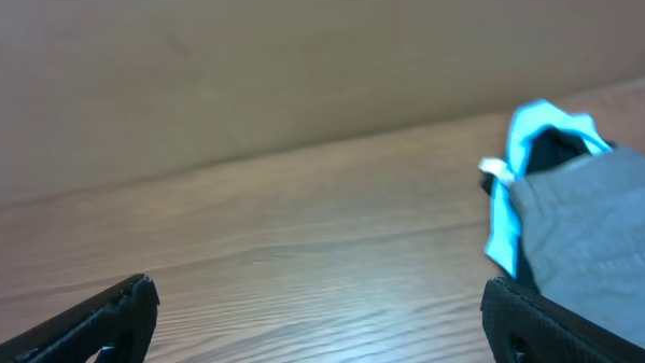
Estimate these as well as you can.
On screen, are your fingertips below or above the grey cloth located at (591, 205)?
Below

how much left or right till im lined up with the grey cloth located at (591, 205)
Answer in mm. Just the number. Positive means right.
285

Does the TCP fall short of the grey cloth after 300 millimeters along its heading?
No

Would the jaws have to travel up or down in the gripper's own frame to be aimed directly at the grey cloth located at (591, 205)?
down

